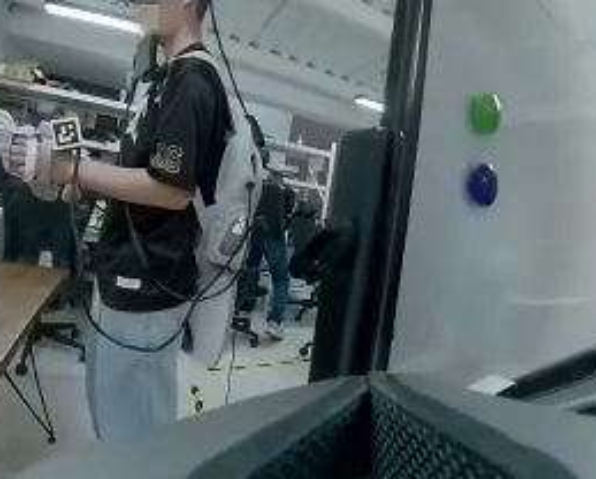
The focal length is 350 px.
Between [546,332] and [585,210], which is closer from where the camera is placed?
[546,332]

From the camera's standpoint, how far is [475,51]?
0.21 meters

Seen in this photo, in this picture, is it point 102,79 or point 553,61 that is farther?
point 102,79

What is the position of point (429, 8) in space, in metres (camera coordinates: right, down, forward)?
(0.080, -0.151, 0.184)

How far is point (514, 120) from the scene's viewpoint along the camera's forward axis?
243 millimetres

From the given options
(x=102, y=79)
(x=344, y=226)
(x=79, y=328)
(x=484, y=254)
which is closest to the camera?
(x=344, y=226)

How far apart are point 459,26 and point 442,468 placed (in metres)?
0.26

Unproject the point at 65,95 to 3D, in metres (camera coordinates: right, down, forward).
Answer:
(-2.461, -1.399, 3.200)

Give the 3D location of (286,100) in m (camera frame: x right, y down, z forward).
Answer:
(-0.184, -1.750, 4.193)

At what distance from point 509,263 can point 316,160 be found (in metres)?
4.41

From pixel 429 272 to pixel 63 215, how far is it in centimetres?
211.7

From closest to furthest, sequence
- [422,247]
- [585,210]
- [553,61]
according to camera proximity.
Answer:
[422,247] < [553,61] < [585,210]

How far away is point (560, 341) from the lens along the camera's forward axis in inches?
13.82

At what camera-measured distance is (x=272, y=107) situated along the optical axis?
4.21m

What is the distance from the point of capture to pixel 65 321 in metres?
2.37

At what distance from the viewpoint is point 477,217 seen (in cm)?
22.7

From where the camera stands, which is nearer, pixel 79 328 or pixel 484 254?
pixel 484 254

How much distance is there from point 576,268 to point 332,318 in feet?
1.25

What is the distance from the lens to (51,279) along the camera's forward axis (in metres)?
1.21

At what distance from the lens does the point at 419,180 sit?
0.19 meters

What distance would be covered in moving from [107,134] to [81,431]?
3.22 m

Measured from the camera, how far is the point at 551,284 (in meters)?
0.31

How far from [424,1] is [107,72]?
4.95m
